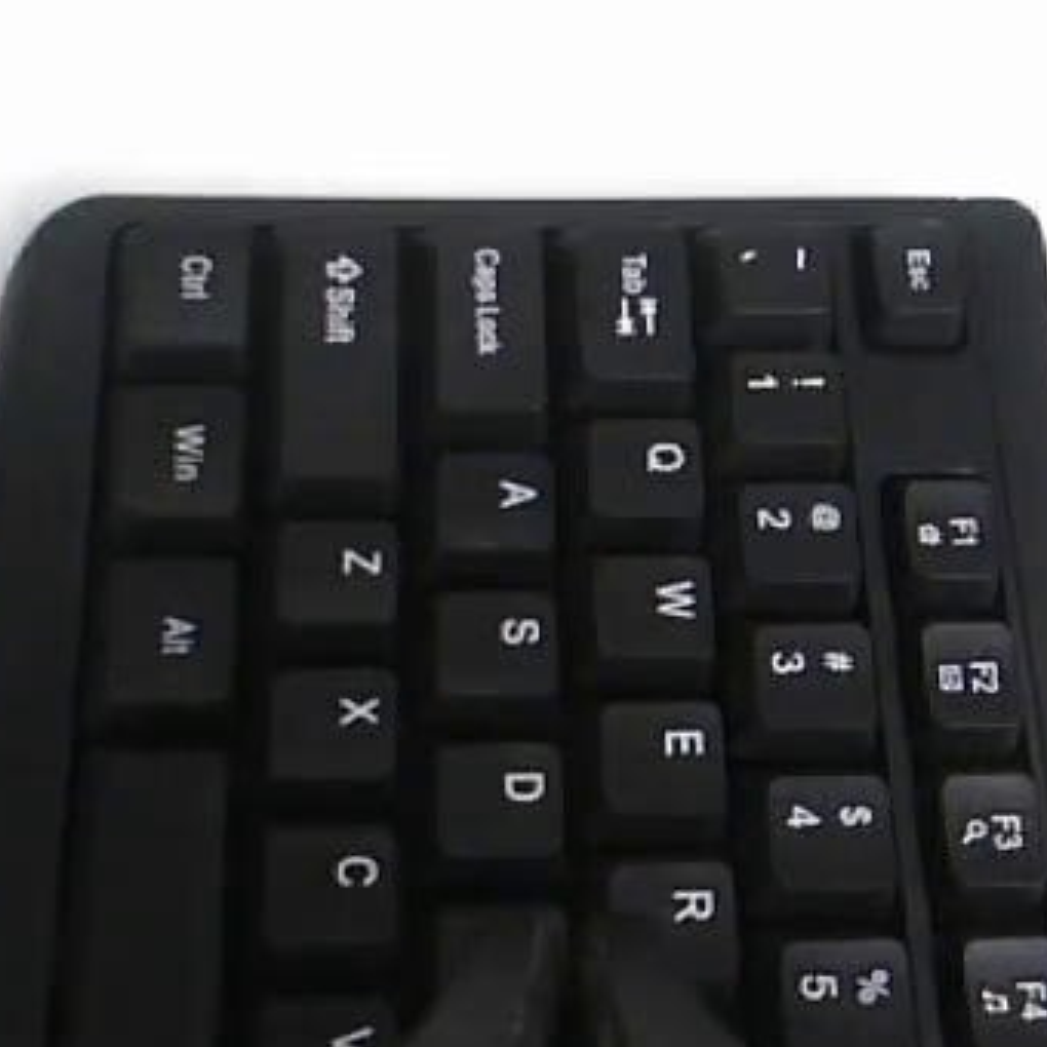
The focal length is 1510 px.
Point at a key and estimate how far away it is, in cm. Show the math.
Position in the image: (340, 269)
Opposite edges: (281, 369), (395, 369)
Apparent size = 395 − 281 = 114 px
Real size ≈ 1.4 cm
Distance from the camera = focal length × real size ÷ apparent size = 1510 × 1.4 ÷ 114 = 18.5 cm
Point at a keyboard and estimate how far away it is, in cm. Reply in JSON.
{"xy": [435, 568], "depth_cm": 18.5}
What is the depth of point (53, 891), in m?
0.171
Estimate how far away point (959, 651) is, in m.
0.183
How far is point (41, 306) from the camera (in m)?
0.199
